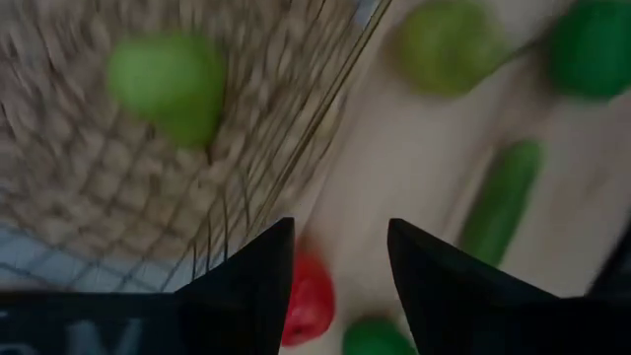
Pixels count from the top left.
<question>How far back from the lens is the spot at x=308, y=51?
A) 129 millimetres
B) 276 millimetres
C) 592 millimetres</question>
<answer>B)</answer>
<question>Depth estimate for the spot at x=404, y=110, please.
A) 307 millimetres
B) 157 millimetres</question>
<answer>A)</answer>
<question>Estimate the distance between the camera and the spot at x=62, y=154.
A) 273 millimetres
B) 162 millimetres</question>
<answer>A)</answer>
